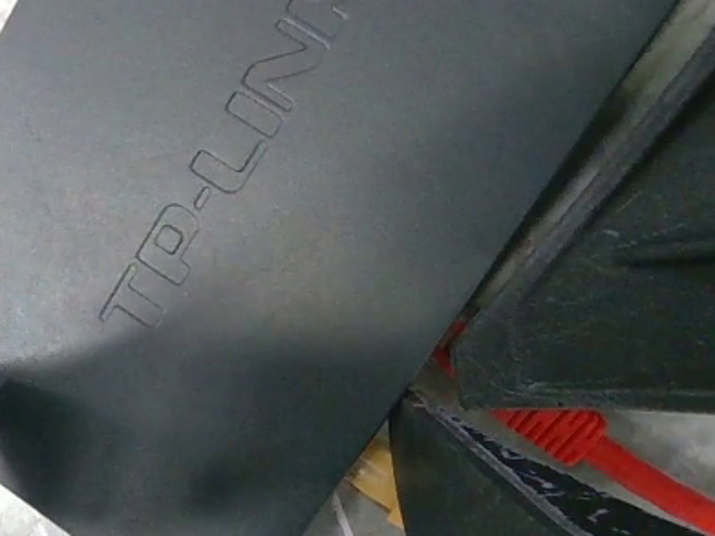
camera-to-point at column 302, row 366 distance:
142 millimeters
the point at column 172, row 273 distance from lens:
142 millimeters
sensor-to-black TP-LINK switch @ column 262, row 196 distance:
141 millimeters
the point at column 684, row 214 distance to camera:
125 millimeters
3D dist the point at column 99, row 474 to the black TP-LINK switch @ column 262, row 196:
61 millimeters
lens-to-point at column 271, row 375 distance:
142 millimeters
